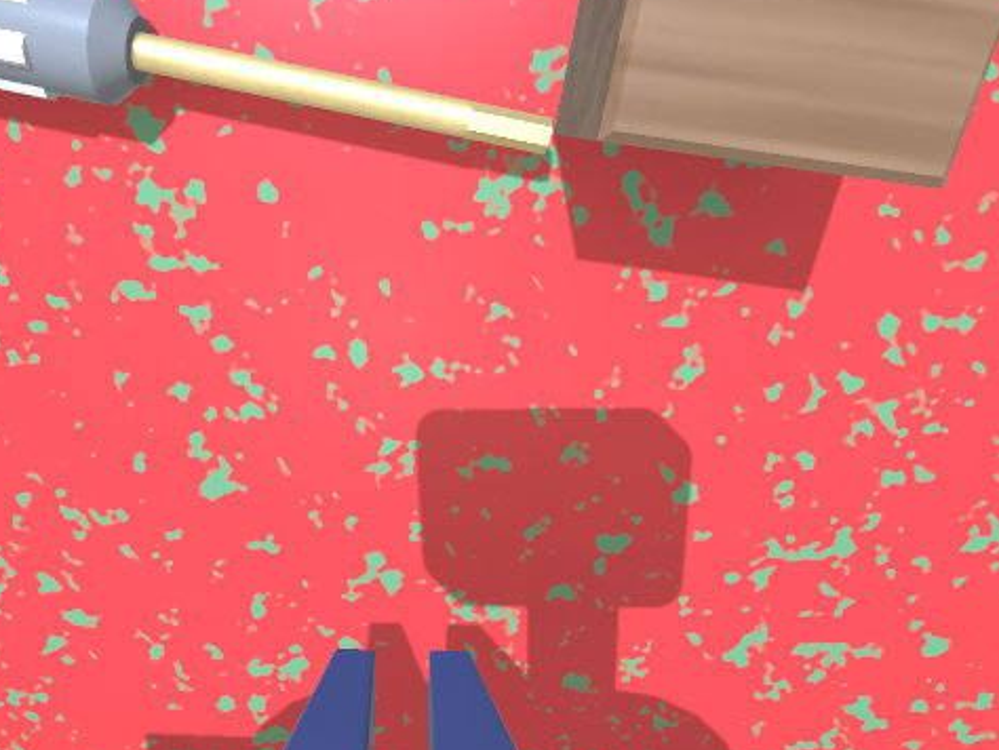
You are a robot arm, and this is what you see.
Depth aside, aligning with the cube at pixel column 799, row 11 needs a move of 33 millimeters right and 84 millimeters up.
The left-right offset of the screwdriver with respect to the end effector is 41 millimeters left.
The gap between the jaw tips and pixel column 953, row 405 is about 88 millimeters.
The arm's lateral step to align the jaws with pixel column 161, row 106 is 32 millimeters left.
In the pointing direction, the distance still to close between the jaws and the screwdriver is 7 millimeters.
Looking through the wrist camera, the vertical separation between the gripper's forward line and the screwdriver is 85 millimeters up.
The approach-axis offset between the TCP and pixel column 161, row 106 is 20 millimeters.
